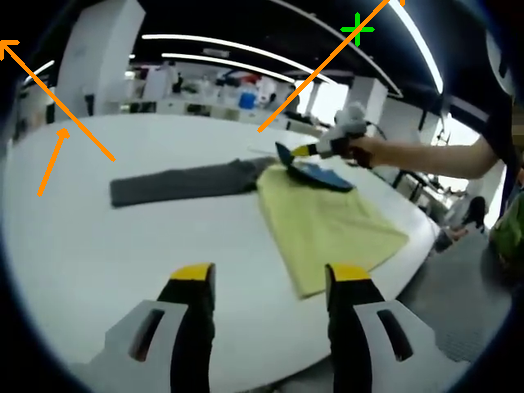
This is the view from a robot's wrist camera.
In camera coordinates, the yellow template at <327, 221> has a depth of 13.0 inches.
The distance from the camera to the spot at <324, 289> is 7.5 inches.
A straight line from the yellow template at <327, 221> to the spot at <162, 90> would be 95.9 inches long.
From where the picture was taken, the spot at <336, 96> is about 186.6 inches away.
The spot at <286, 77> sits 218.0 inches from the camera.
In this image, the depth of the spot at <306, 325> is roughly 5.7 inches.
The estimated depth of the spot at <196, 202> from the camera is 11.1 inches.
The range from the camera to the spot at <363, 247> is 11.2 inches.
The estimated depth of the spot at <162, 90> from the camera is 65.5 inches.
